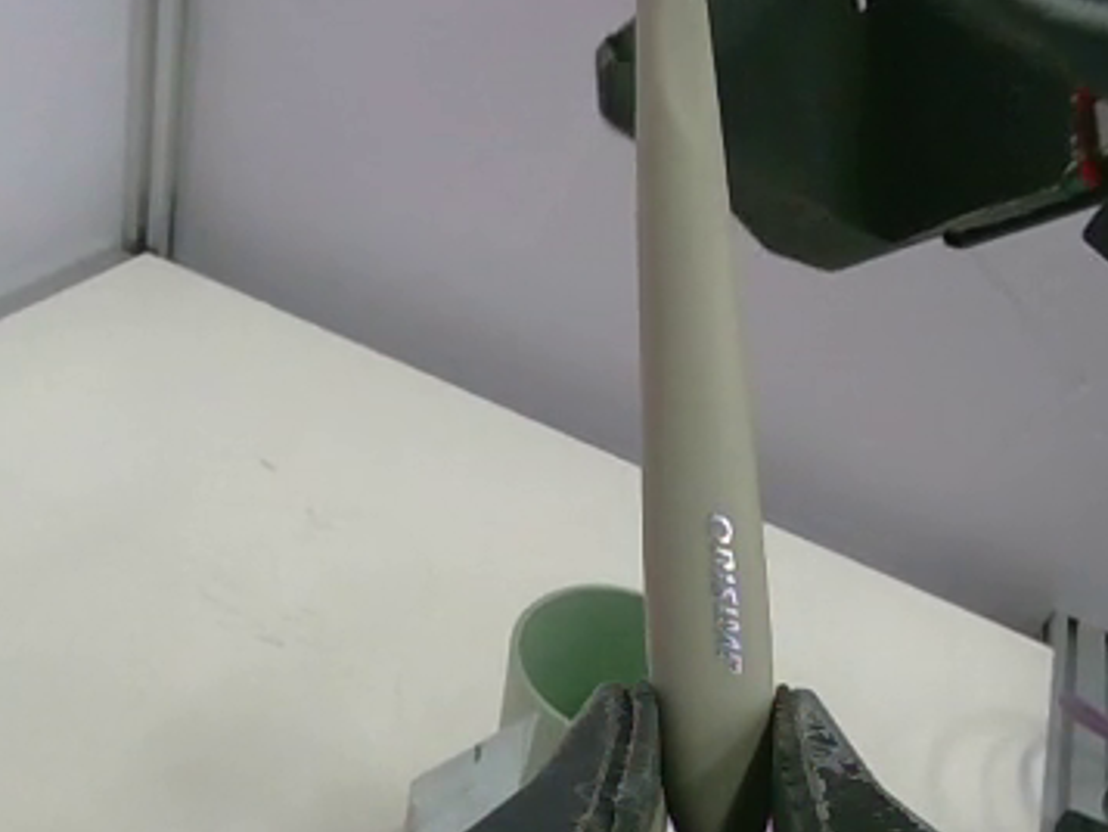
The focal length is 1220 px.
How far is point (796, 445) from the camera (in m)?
0.864
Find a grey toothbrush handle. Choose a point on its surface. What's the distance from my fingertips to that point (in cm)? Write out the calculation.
Where the fingertips would meet: pixel (718, 719), depth ≈ 14.9 cm
Grey toothbrush handle: pixel (699, 451), depth ≈ 14.1 cm
Ahead = object depth − fingertip depth = 14.1 − 14.9 = -0.8 cm
Right of the fingertips ≈ -0.2 cm
Down from the fingertips ≈ -3.2 cm
Straight-line distance = √(ahead² + right² + down²) = √((-0.8)² + (-0.2)² + (-3.2)²) = 3.3 cm
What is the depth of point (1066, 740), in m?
0.750
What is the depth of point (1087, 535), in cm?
84.2
